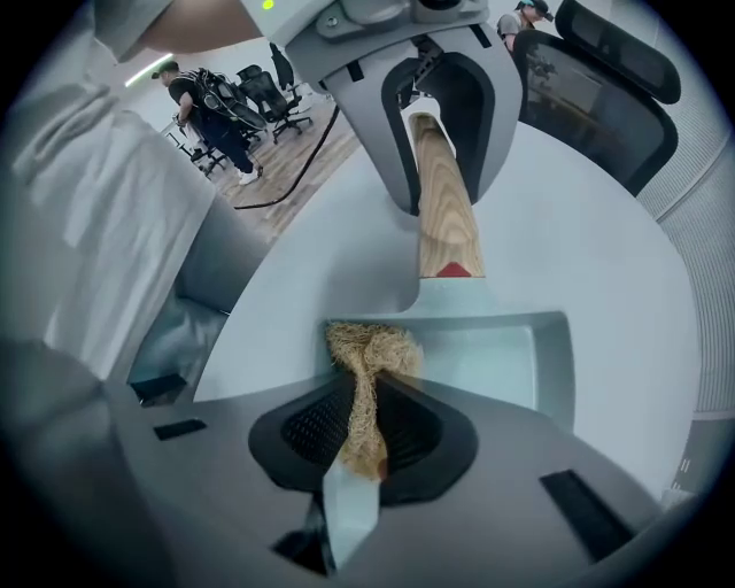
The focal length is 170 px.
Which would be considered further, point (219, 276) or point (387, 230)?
point (219, 276)

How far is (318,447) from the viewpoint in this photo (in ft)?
0.221

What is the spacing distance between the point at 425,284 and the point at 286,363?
0.122 metres

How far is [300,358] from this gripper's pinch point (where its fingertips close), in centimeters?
5.2

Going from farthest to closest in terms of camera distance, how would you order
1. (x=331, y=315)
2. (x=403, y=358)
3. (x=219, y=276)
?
(x=219, y=276) → (x=331, y=315) → (x=403, y=358)

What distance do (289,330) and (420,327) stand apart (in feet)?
0.341

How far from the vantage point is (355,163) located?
0.188 m

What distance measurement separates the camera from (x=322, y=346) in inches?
4.74

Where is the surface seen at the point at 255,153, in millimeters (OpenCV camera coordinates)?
(-1608, -1926, 1779)

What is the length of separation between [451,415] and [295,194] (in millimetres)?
1553

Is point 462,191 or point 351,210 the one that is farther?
point 351,210

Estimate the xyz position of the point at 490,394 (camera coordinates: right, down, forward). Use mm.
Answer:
(82, 70, 93)

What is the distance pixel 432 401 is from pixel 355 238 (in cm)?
13.6

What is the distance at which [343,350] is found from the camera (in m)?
0.112

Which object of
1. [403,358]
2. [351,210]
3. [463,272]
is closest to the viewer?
[463,272]

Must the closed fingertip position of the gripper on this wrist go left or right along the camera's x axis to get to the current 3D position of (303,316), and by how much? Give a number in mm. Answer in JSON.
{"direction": "left", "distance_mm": 48}

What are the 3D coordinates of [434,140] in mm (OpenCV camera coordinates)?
(47, -111, 100)

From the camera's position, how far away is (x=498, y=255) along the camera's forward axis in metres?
0.127

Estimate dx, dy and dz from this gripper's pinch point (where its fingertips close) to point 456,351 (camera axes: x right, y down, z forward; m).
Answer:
(0.065, -0.011, 0.001)

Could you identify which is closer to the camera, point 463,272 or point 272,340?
point 463,272

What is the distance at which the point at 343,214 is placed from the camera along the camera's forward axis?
16.3cm

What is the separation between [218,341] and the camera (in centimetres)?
14.4

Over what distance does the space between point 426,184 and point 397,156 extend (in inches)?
1.00

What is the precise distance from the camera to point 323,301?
13.9 cm

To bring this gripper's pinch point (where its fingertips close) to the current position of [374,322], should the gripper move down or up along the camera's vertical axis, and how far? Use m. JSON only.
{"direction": "up", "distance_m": 0.032}

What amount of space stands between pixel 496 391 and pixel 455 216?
0.118 metres

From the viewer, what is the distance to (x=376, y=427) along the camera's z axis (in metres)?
0.095
